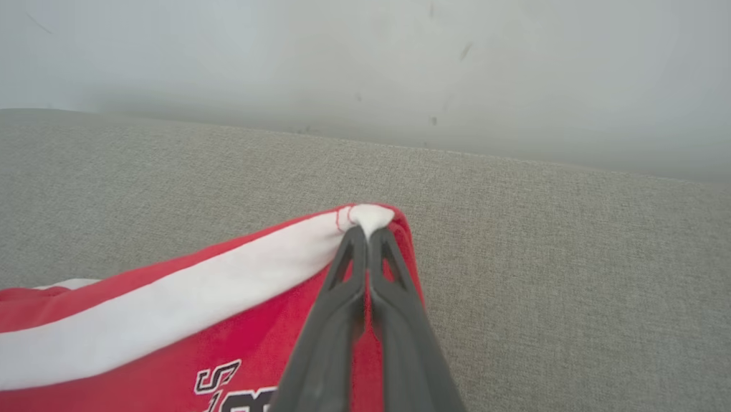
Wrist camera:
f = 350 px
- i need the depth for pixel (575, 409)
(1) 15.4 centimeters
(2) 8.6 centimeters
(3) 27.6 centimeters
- 1
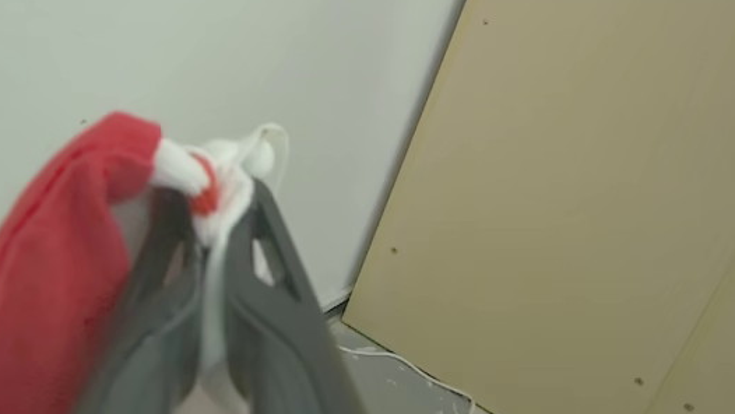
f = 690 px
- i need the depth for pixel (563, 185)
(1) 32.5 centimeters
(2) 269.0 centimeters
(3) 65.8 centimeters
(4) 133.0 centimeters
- 4
